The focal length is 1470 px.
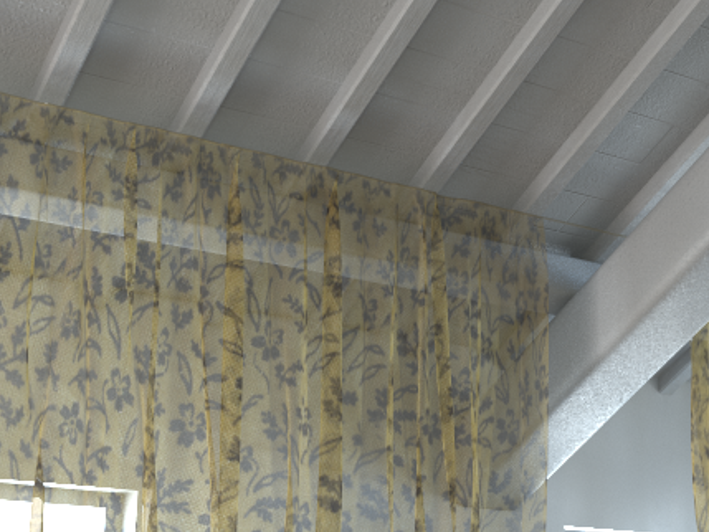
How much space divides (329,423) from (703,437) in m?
4.12

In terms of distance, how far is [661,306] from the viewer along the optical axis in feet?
15.9

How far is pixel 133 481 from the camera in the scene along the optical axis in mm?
9717

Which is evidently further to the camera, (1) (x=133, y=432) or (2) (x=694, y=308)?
(1) (x=133, y=432)

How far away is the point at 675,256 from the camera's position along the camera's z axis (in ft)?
15.6

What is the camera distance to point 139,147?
10.2m

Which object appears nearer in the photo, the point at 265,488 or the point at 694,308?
the point at 694,308

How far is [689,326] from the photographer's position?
4.97 metres

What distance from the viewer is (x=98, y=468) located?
30.2 ft

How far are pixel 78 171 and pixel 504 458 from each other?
355cm

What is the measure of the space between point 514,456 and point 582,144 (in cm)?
578

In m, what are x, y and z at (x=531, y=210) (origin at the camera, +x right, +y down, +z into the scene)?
(0.62, -0.20, 5.15)

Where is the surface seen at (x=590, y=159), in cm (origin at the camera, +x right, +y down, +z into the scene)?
(82, -37, 509)

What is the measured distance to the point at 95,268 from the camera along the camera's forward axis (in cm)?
1008

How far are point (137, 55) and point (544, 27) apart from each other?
1.21 metres

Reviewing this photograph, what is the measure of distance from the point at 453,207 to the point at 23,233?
9.76ft

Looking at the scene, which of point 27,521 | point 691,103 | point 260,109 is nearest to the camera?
point 260,109

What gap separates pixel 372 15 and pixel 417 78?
1.02ft

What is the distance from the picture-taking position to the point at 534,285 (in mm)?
10614

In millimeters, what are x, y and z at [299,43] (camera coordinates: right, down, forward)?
(-156, -659, 4457)

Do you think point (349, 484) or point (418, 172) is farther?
point (349, 484)

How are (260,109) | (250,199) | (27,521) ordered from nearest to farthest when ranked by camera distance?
(260,109), (27,521), (250,199)

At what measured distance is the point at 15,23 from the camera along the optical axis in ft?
13.9
